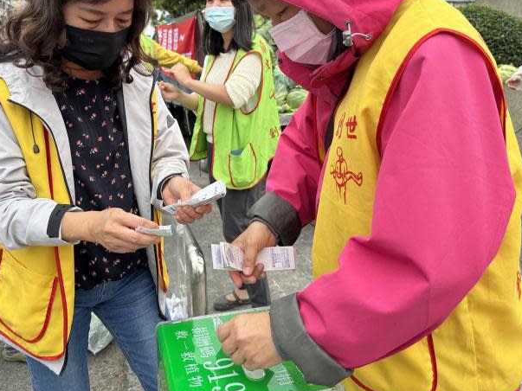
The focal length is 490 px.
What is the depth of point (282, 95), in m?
5.316
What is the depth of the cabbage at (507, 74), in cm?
617.4
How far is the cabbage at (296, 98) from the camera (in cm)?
517.6
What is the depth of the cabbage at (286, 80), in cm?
548.0
